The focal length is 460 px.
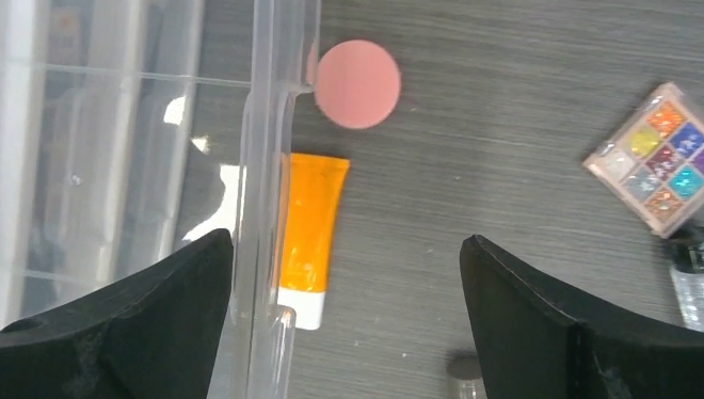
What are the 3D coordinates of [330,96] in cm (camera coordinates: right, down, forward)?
(-1.4, -6.5, 29.2)

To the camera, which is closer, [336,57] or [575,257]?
[336,57]

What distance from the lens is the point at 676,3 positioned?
280mm

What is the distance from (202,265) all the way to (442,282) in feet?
0.75

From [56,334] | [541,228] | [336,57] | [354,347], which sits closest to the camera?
[56,334]

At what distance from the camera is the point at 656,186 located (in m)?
0.29

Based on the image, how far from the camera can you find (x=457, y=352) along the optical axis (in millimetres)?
327

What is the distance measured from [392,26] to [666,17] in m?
0.17

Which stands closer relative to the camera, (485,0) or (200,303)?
(200,303)

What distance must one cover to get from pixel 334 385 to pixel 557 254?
0.18 metres

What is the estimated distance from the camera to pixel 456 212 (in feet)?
1.02

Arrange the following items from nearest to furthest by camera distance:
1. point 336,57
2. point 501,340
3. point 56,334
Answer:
1. point 56,334
2. point 501,340
3. point 336,57

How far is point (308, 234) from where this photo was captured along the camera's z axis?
30.7 centimetres

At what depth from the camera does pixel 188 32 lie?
11.71 inches

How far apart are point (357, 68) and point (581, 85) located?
144mm

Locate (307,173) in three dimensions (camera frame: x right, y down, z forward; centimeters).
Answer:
(-2.9, -1.7, 30.6)

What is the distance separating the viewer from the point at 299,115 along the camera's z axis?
12.26 inches

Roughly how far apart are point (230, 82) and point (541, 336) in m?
0.27

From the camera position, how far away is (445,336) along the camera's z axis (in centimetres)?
32.6

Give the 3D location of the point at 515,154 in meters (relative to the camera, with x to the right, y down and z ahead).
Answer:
(0.108, -0.030, 0.303)

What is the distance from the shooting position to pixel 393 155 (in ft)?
1.02

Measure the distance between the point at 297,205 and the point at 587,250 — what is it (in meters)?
0.20

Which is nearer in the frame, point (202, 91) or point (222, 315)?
point (222, 315)
